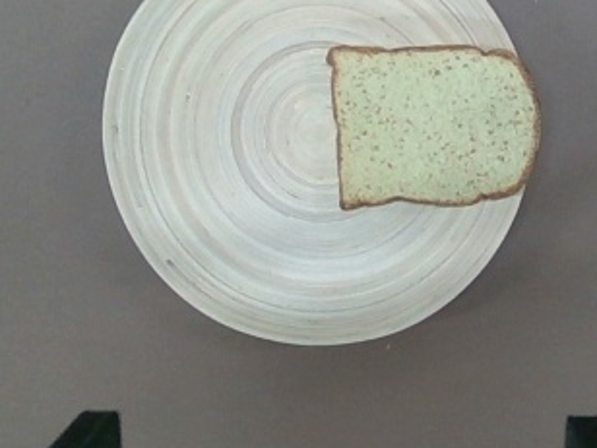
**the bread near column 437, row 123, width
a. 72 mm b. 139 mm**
b

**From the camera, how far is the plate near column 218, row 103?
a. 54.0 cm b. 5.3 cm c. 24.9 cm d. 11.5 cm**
a

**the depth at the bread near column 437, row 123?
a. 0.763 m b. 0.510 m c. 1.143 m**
b

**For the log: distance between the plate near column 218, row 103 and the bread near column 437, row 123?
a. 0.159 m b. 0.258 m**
a

